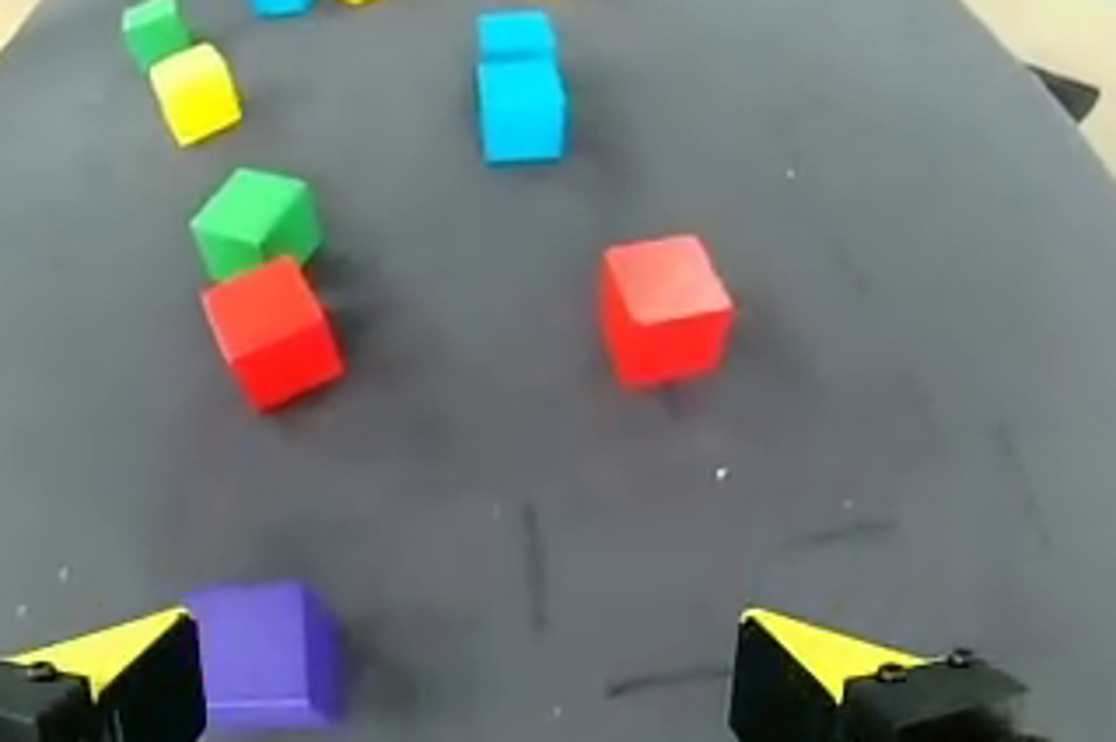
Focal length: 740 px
Input: How about the blue cube at pixel x=523, y=92, does it exceed 3 inches across? Reply YES or NO.
Output: NO
Input: Which one's further back, the blue cube at pixel x=523, y=92 or the purple cube at pixel x=267, y=631? Answer in a sentence.
Output: Depth comparison of the blue cube at pixel x=523, y=92 and the purple cube at pixel x=267, y=631: the farther is the blue cube.
Input: For this image, determine the depth of the green cube at pixel x=257, y=215. (in inches) Answer in a sentence.
Output: Seen from the camera, the green cube at pixel x=257, y=215 lies at a depth of 9.1 inches.
Input: Say the depth of the red cube at pixel x=662, y=302. (in inches) Answer in a sentence.
Output: Along the camera's viewing axis, the red cube at pixel x=662, y=302 is 8.0 inches out.
